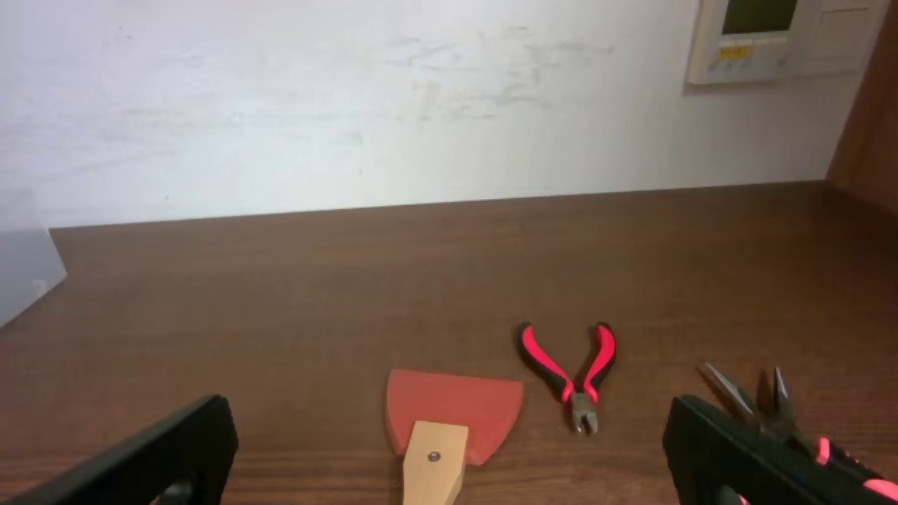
How far ahead of your fingertips is the orange scraper seen at (451, 411), counting only the way the gripper faces?
[A] 16 centimetres [B] 32 centimetres
A
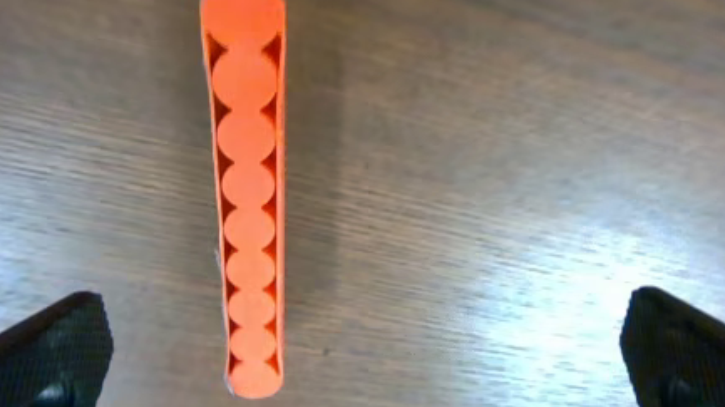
How far ahead of your fingertips is the orange scraper seen at (243, 5), counting only the way the gripper faces?
[A] 3 centimetres [B] 5 centimetres [C] 2 centimetres
B
